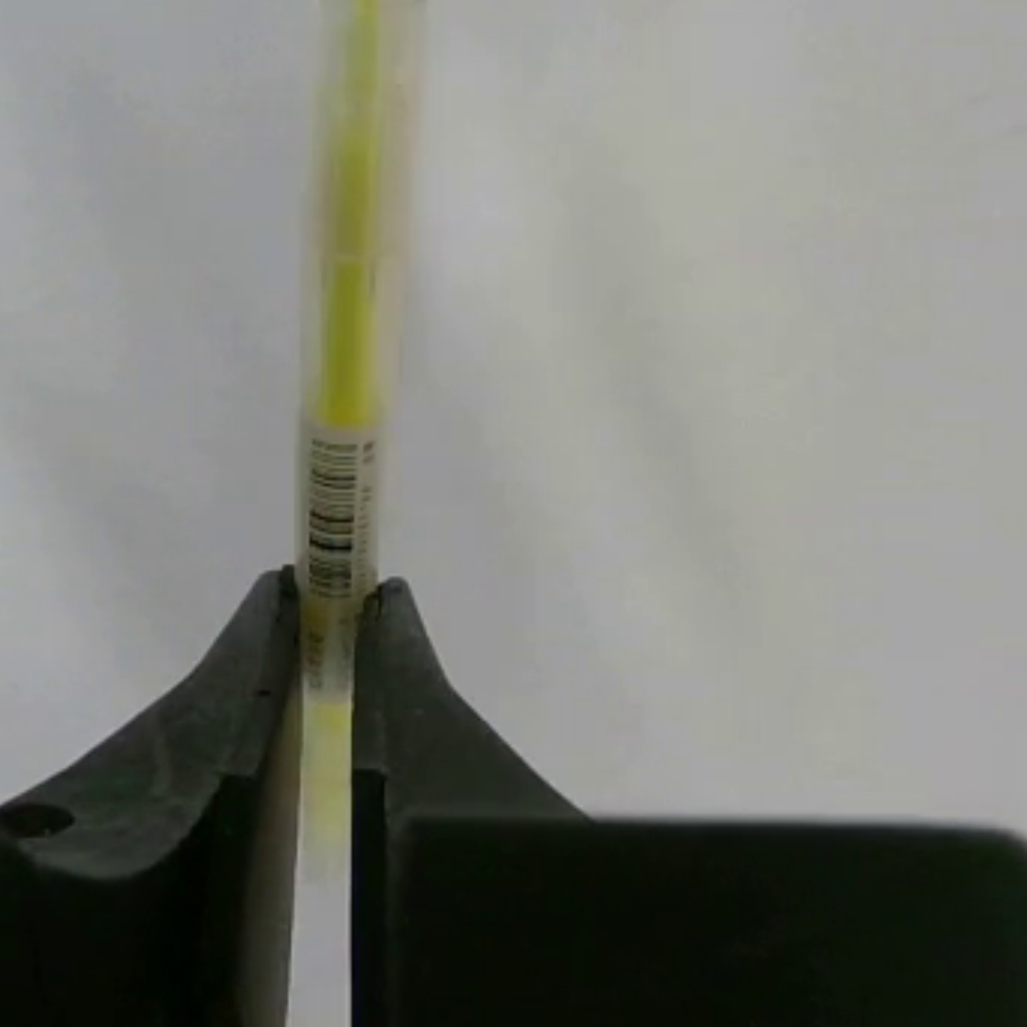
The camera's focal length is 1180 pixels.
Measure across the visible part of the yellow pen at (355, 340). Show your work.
Physical size ≈ 1.8 cm
Edge pixels: (304, 338), (397, 342)
Apparent size = √((397 - 304)² + (342 - 338)²) = 93 px
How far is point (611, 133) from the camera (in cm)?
21.7
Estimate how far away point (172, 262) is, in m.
0.214
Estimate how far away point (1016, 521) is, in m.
0.299
